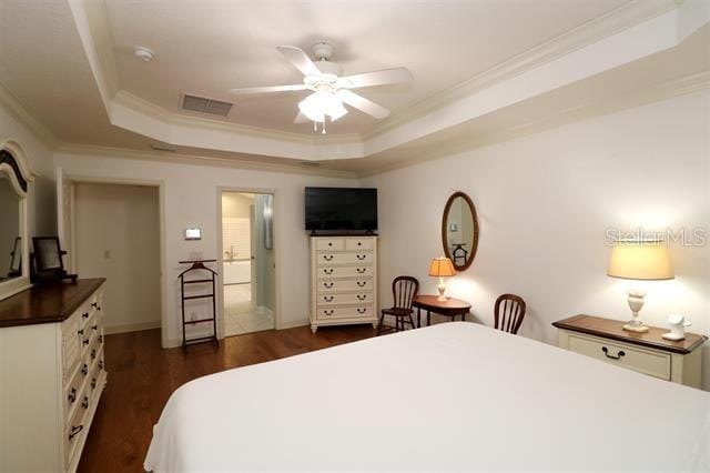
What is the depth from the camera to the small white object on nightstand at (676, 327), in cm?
205.5
